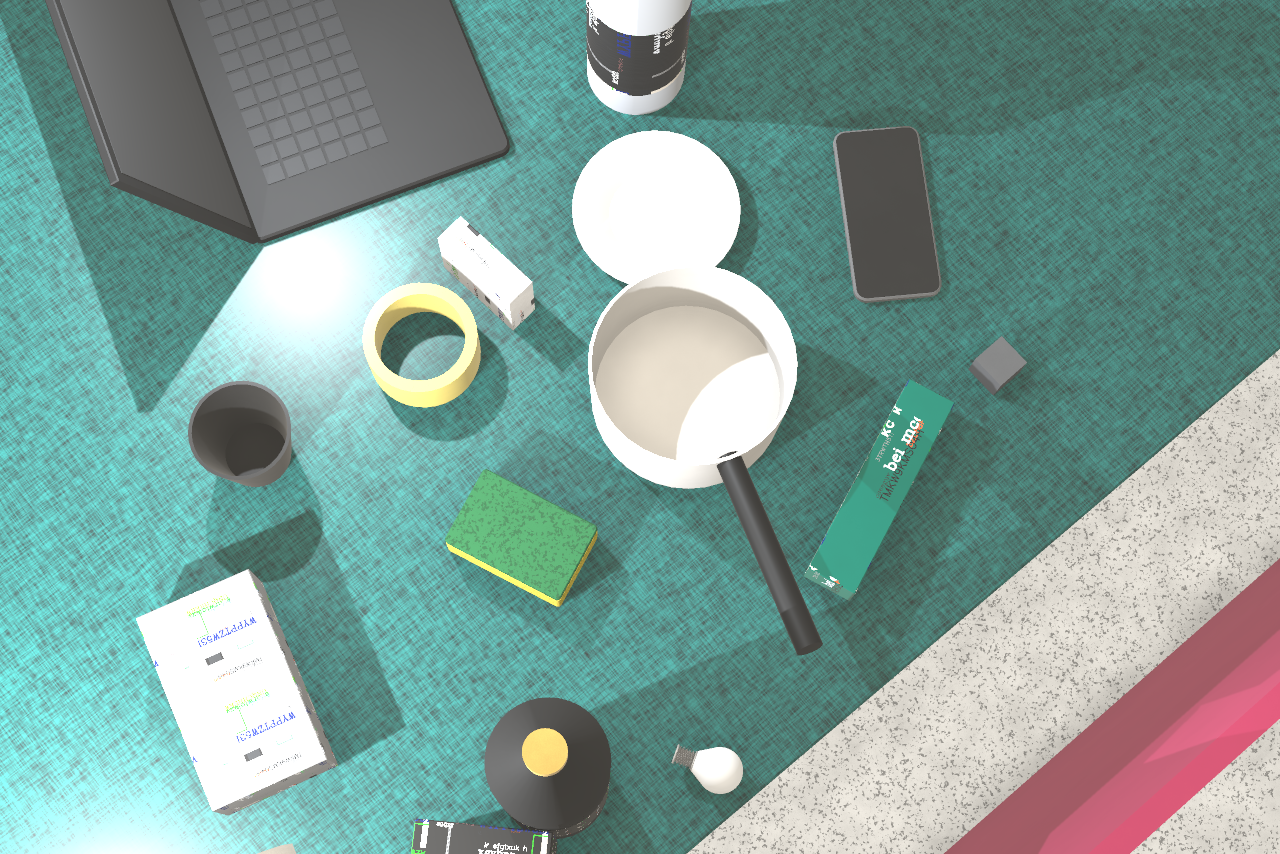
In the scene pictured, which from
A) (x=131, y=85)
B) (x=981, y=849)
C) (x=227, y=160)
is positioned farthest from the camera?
(x=981, y=849)

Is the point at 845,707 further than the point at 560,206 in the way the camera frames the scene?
No

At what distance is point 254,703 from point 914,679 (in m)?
0.960

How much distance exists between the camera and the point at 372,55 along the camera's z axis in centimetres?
166.5

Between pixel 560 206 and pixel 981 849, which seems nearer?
pixel 560 206

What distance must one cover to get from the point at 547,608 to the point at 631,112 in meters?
0.450

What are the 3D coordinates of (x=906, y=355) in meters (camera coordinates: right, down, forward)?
(0.231, -0.062, 1.618)

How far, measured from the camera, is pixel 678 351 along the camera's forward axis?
161.0 centimetres

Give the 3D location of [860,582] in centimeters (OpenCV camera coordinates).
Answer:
(18.1, 12.7, 153.0)

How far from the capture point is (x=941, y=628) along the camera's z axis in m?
1.559

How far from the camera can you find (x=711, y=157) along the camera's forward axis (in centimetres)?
164.1

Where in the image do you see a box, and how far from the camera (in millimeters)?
[236, 693], 1466 millimeters

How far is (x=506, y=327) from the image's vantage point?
1616 mm

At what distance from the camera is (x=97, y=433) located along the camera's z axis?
158.4 cm

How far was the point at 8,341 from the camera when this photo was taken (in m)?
1.603

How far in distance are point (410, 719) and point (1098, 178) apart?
2.512ft

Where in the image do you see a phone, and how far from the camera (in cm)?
[886,214], 164.2 cm

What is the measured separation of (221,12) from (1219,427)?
1.292 metres

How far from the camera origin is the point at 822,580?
154.4 cm
